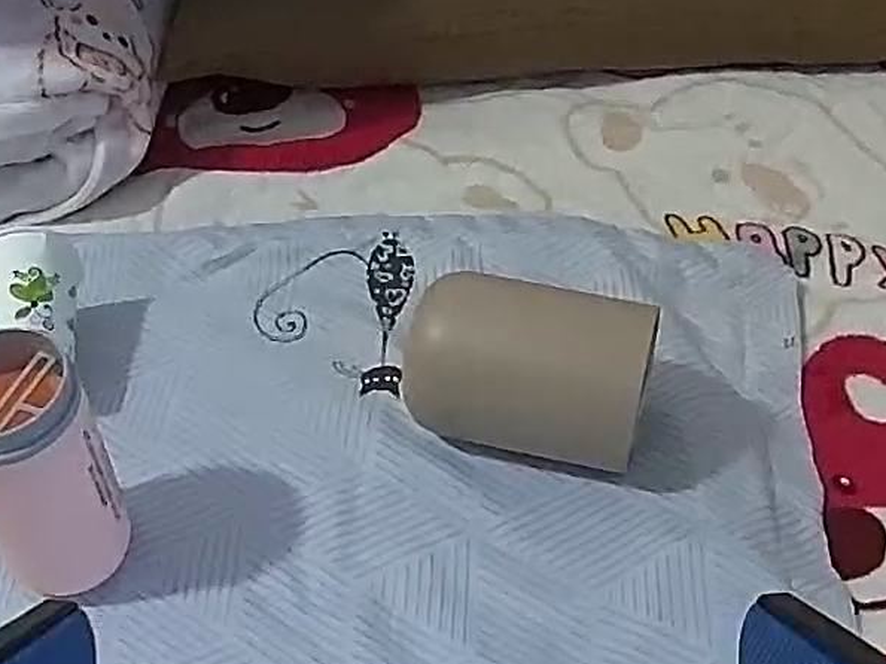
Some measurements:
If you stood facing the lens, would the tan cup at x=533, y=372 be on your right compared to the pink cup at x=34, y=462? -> no
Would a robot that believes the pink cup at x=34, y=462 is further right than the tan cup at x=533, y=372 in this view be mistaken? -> yes
